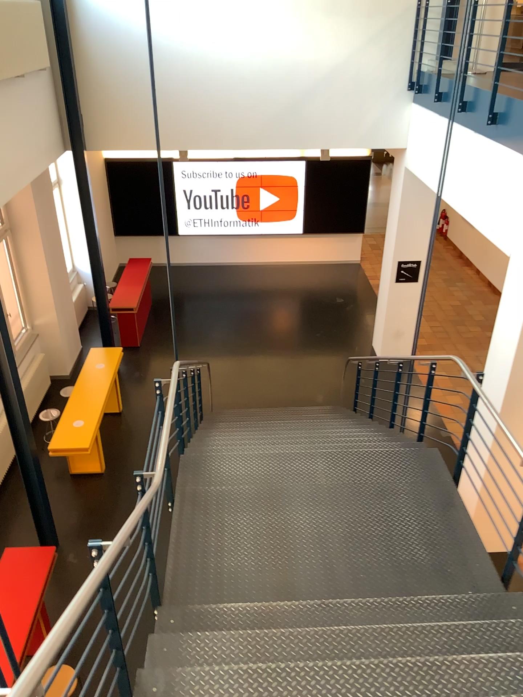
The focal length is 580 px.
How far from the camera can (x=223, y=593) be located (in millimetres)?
3527

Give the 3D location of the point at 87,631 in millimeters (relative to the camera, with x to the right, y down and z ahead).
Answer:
(-613, 1029, 2047)

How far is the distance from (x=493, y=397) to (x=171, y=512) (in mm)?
2350

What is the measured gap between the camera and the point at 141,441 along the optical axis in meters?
3.64

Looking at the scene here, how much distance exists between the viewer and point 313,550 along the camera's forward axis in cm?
388

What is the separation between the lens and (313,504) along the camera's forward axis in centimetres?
428

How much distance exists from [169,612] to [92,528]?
3.74 ft

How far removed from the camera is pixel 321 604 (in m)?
3.33

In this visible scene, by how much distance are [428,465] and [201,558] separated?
1968 mm

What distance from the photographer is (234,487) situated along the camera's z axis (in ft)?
14.5

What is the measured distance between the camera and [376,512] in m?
4.21

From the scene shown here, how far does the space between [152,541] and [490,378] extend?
233 centimetres

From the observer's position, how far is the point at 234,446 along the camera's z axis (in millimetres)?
4902

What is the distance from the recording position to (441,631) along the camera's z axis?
3043 millimetres

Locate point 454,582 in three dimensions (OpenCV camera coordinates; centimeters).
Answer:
(121, 151, 361)

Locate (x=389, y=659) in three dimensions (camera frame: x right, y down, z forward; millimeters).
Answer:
(618, 1523, 2770)
